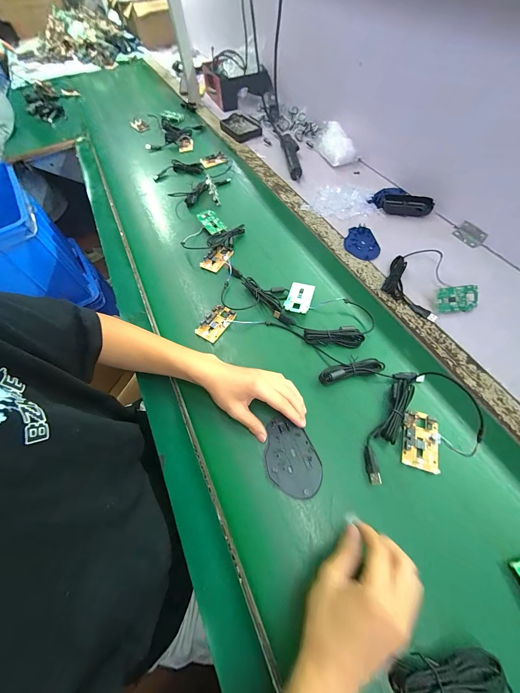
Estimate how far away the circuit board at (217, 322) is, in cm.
47.8
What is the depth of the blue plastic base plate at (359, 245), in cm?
57.5
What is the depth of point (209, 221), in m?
0.627
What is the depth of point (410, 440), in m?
0.356
